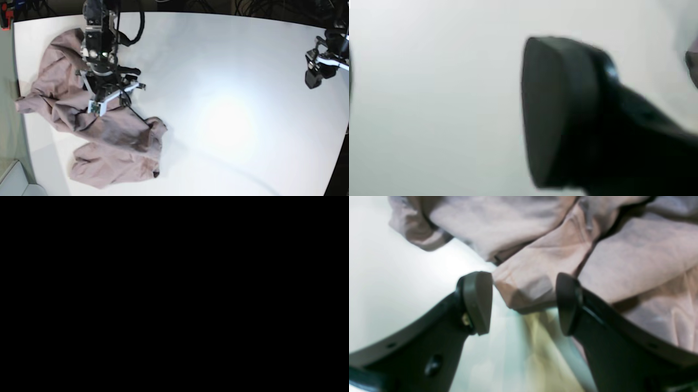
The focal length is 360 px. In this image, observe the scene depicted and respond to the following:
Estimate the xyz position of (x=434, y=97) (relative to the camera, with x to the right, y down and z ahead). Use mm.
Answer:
(-66, -1, 258)

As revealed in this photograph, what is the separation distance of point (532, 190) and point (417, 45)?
0.478 feet

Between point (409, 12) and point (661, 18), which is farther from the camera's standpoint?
point (661, 18)

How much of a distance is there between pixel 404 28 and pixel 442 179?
0.376 ft

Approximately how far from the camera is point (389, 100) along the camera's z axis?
0.784ft

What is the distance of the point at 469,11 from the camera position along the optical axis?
0.930ft

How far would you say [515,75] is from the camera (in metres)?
0.30

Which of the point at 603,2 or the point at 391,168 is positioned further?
the point at 603,2

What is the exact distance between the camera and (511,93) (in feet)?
0.97

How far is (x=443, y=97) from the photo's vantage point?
10.33 inches

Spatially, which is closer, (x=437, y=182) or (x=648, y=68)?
(x=437, y=182)

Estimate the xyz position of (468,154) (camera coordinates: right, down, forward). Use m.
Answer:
(-0.042, 0.043, 0.268)

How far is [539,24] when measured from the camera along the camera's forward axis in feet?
1.05

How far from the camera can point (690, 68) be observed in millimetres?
411

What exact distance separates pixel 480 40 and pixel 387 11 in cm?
7.7

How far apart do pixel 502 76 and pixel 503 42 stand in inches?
1.12

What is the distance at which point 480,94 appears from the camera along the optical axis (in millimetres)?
280

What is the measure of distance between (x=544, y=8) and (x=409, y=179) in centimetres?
18.7

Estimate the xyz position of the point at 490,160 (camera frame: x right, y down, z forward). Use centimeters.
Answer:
(-2.6, 4.8, 27.8)

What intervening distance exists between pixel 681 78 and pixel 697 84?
0.02 meters

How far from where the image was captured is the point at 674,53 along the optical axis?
405mm
